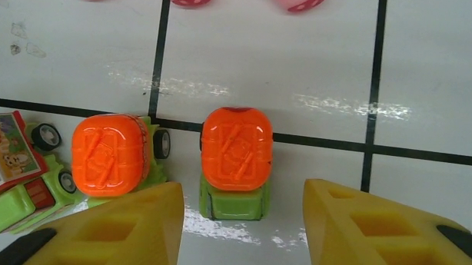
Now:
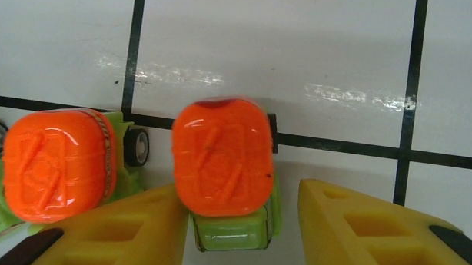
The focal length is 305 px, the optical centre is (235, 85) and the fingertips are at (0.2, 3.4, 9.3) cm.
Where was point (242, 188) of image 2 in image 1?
[251, 169]
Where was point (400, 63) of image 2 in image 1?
[364, 78]
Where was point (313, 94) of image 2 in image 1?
[298, 102]
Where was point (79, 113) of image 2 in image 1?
[125, 116]
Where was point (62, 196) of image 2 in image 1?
[116, 176]
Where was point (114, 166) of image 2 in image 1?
[148, 156]
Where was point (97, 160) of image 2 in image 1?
[138, 151]
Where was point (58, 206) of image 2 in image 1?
[113, 183]
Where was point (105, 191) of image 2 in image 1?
[143, 174]
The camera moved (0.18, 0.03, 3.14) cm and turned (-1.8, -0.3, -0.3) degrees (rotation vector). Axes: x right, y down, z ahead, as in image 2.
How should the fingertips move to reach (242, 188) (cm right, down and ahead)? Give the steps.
Same point in image 1: (251, 169)
Lens distortion: small
With the camera's turn undone = (251, 169) rotated by (1.8, 0.3, 0.3) degrees = (252, 159)
Disparity in y = 159 - 188 = -29 px
Pixels from centre = 159 - 85 = 74 px
Depth = (focal length · move down - pixels from centre · move ahead) / disparity = (305 · 0.03 - 74 · 3.14) / (-29) = (9.15 - 232.36) / (-29) = -223.21 / (-29) = 7.7 cm
Right of the camera = (x - centre x) · depth / focal length = (242 - 235) · 7.7 / 305 = 0.2 cm
Down from the camera = (y - centre y) · depth / focal length = (188 - 85) · 7.7 / 305 = 2.6 cm
Offset = (right, down, depth) - fingertips = (0.2, 2.6, 7.7) - (0.2, 3.4, 9.3) = (0.0, -0.8, -1.6) cm
Would closing now pinch that exact spot? maybe
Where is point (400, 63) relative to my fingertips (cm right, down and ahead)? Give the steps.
Same point in image 1: (364, 78)
Lens distortion: small
With the camera's turn undone = (364, 78) rotated by (1.8, 0.3, 0.3) degrees = (366, 69)
Disparity in x = 366 - 400 = -34 px
Pixels from centre = 366 - 235 = 131 px
Depth = (focal length · move right - pixels from centre · move ahead) / disparity = (305 · 0.18 - 131 · 3.14) / (-34) = (54.9 - 411.34) / (-34) = -356.44 / (-34) = 10.5 cm
Right of the camera = (x - centre x) · depth / focal length = (400 - 235) · 10.5 / 305 = 5.7 cm
Down from the camera = (y - centre y) · depth / focal length = (63 - 85) · 10.5 / 305 = -0.8 cm
Offset = (right, down, depth) - fingertips = (5.7, -0.8, 10.5) - (0.2, 3.4, 9.3) = (5.5, -4.2, 1.2) cm
Would closing now pinch that exact spot? no
